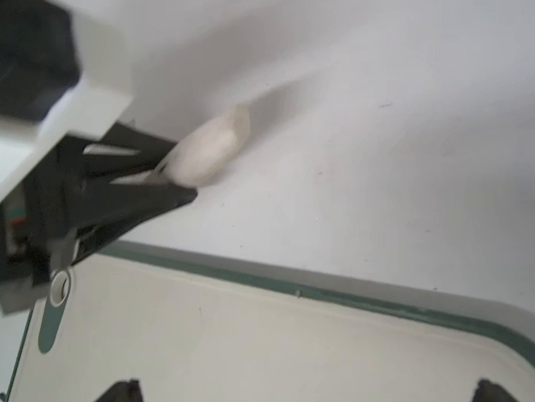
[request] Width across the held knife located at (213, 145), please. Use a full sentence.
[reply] To grasp the held knife located at (213, 145), the gripper must open about 2.9 cm.
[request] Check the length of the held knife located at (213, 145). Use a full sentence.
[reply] A ruler laid along the held knife located at (213, 145) would read about 6.1 cm.
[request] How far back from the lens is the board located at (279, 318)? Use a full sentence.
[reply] The z-distance from the camera to the board located at (279, 318) is 21.5 cm.
